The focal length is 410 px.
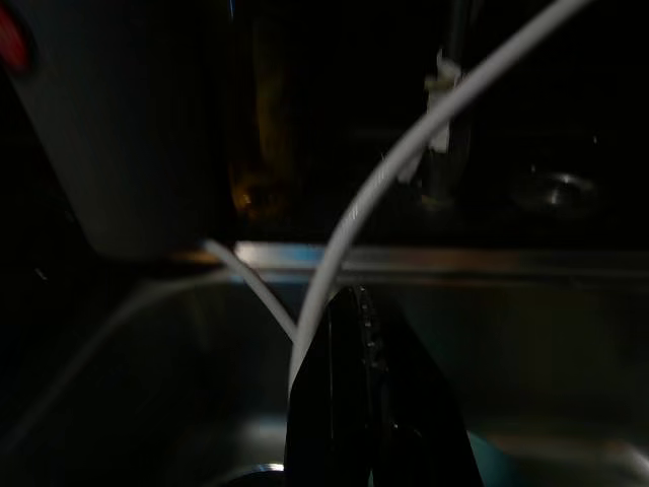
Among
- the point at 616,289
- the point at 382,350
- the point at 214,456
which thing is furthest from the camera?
the point at 214,456

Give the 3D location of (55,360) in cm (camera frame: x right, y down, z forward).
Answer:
(-17.9, 8.5, 27.3)

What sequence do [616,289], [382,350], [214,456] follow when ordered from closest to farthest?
1. [382,350]
2. [616,289]
3. [214,456]

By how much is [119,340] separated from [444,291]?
10.28 inches

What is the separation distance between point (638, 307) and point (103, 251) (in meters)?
0.43

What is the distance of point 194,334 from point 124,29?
24.7 centimetres

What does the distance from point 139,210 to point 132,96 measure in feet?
0.27

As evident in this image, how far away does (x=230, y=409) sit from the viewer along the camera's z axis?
40.9 centimetres

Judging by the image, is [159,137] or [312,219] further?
[312,219]

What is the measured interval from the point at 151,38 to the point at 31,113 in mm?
99

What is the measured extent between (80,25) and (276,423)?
36.4cm

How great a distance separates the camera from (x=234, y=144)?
1.086 feet

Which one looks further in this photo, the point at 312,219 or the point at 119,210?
the point at 312,219

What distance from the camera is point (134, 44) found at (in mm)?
251

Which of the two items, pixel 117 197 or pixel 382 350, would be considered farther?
pixel 117 197

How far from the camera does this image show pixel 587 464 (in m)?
0.39

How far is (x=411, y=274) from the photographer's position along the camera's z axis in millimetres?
335

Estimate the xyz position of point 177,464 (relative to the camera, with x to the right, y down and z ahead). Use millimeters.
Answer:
(-134, 214, 376)

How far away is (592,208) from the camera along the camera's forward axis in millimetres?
344

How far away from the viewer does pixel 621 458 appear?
1.290ft

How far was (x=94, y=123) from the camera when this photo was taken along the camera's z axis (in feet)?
0.87

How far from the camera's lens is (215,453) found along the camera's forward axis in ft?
1.30

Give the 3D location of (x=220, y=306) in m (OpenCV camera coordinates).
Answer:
(-0.091, 0.065, 0.363)
